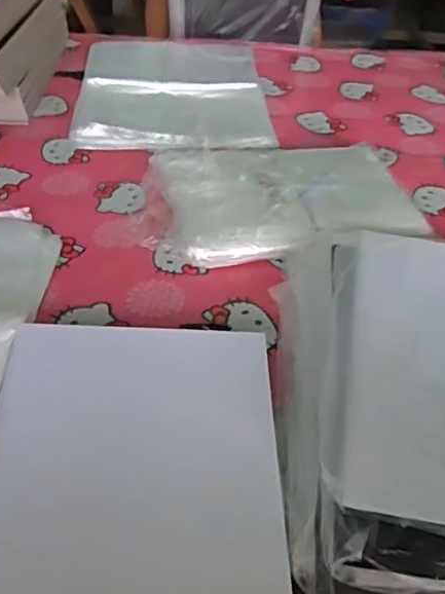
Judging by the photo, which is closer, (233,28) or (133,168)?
(133,168)

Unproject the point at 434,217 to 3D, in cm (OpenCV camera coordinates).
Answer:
(30.2, -11.4, 86.6)

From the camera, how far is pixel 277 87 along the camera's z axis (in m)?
1.166

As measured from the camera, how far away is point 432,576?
0.453 meters

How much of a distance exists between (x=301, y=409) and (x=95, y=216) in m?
0.420

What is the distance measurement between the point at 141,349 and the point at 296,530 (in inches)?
9.08

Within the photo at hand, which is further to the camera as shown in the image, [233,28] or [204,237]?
[233,28]

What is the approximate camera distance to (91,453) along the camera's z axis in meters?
0.558

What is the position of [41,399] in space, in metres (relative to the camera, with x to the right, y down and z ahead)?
(-0.166, 0.094, 0.553)

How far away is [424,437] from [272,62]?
0.979 metres

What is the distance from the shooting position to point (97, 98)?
42.63 inches

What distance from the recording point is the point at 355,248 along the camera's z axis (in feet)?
2.355

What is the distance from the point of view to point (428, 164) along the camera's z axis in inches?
38.52

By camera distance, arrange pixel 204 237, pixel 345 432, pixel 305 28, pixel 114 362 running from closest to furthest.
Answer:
pixel 345 432 → pixel 114 362 → pixel 204 237 → pixel 305 28

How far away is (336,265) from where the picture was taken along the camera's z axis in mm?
689

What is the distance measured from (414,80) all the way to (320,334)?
846mm

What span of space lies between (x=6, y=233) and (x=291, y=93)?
2.150 ft

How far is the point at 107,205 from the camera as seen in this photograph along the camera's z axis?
0.845 m

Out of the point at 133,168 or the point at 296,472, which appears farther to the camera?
the point at 133,168

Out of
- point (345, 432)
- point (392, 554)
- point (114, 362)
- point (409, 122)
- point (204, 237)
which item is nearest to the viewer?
point (392, 554)

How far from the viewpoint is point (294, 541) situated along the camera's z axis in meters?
0.473

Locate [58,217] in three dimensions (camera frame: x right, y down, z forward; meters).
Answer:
(-0.224, -0.108, 0.814)

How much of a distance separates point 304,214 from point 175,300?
0.209 m
